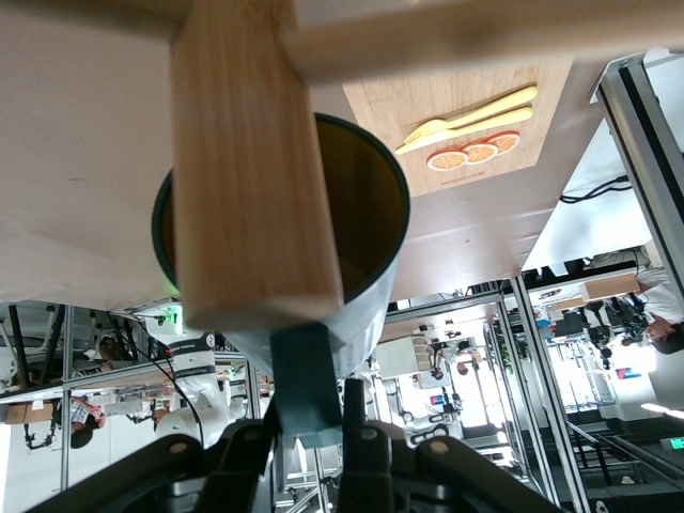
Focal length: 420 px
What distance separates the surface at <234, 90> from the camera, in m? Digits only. 0.093
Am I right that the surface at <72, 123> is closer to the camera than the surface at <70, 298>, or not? yes
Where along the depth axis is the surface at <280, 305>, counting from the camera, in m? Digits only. 0.089
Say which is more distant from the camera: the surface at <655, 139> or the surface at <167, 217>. surface at <655, 139>
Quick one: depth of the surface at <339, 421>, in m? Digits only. 0.117
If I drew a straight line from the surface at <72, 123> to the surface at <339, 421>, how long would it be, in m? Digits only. 0.458
